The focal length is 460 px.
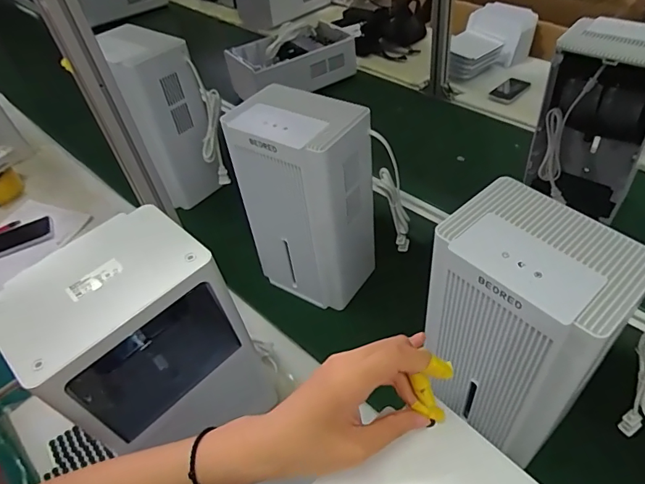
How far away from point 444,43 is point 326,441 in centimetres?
123.9

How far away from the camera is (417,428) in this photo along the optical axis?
32.6 cm

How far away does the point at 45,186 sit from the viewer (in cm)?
124.0

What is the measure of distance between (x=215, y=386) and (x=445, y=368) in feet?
1.206

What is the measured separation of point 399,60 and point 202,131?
0.808 m

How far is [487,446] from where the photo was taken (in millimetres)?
316

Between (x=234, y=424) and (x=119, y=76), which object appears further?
(x=119, y=76)

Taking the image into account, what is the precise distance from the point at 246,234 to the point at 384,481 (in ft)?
2.812

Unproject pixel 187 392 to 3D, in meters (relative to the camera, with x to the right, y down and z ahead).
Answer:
(-0.158, 0.178, 0.559)

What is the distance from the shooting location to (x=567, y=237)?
454 millimetres

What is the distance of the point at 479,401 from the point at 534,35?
4.303 ft

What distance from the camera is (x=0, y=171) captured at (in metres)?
1.147

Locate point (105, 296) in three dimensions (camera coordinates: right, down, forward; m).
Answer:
(-0.212, 0.054, 0.472)

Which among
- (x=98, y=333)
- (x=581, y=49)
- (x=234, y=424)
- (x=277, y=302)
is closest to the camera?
(x=234, y=424)

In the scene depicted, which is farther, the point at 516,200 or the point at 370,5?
the point at 370,5

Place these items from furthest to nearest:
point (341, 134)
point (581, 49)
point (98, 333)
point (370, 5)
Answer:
point (370, 5) → point (581, 49) → point (341, 134) → point (98, 333)

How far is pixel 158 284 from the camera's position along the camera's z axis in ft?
1.536

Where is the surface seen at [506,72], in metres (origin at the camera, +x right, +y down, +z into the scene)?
(0.573, -0.527, 1.396)

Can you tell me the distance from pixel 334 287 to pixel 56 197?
2.628 ft

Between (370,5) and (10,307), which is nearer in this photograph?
(10,307)

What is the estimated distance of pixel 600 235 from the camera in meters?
0.450

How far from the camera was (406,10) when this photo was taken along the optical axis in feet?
5.420

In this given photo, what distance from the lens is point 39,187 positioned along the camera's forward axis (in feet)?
4.072
